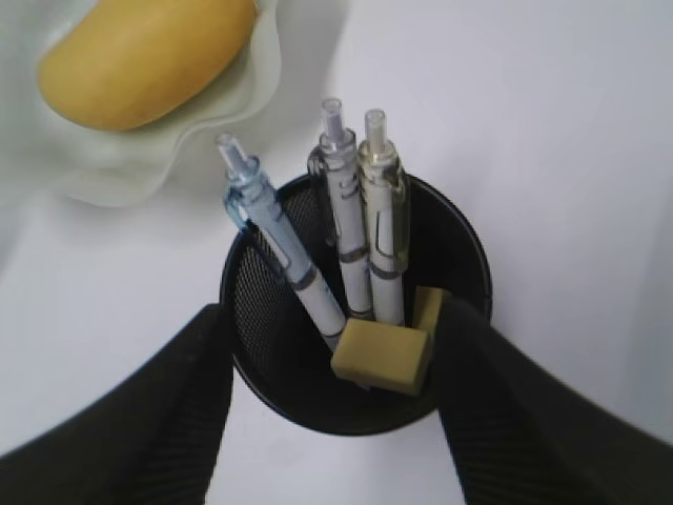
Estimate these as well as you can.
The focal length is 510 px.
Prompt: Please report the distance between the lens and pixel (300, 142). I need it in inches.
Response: Maybe 11 inches.

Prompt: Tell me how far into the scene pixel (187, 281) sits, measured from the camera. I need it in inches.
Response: The depth is 11 inches.

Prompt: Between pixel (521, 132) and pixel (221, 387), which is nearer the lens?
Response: Pixel (221, 387), it seems.

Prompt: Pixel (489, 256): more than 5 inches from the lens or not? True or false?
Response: True.

